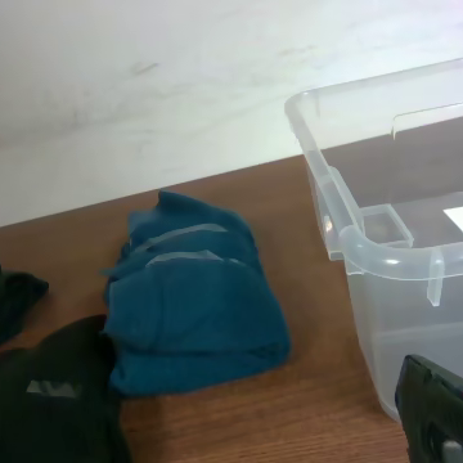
Advance the TCP 20cm along its approach direction: would it remain short of the container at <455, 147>? Reply YES or NO.
YES
Does the container appear on the right-hand side relative to the gripper? Reply YES or NO.
YES
How much does the wrist need to advance for the fingertips to be even with the blue cloth at <194, 326> in centimeters? Just the number.
15.0
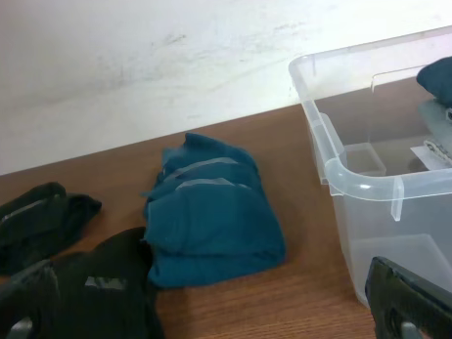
Advance the TCP 50cm along its approach direction: would it remain short of the garment at <34, 226>? Reply YES or NO.
NO
Does the garment at <34, 226> appear on the right-hand side relative to the gripper? Reply YES or NO.
NO
How much does the wrist need to advance for the fingertips to be even with the blue cloth at <212, 234> in centimeters? Just the number.
15.0
